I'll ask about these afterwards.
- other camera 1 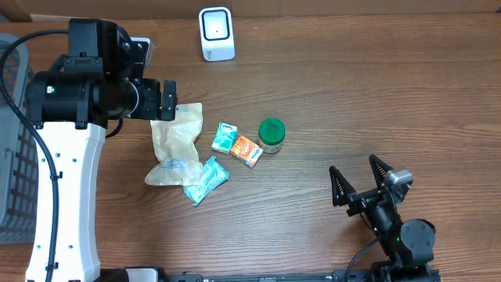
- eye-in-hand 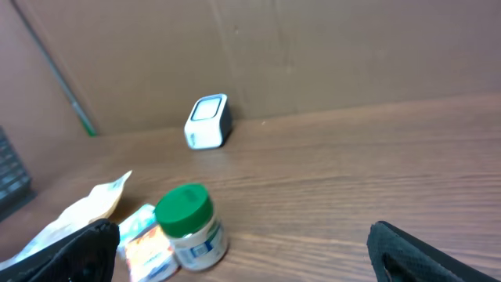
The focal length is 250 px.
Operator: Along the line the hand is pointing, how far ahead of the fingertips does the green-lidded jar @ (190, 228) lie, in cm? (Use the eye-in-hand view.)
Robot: Roughly 13.5 cm
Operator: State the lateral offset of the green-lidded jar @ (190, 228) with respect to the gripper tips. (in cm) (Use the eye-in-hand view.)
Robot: Left 6.3 cm
